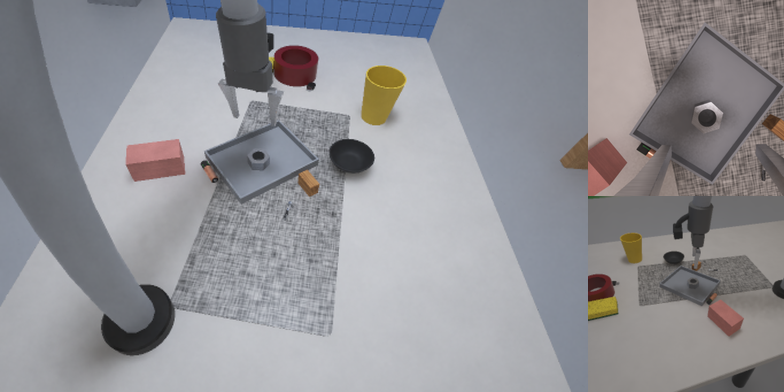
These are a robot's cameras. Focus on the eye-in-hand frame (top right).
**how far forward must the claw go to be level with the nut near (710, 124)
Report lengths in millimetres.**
About 91 millimetres.

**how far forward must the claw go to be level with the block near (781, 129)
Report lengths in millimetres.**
About 85 millimetres.

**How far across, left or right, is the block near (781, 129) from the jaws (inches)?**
About 4.0 inches to the right, I think.

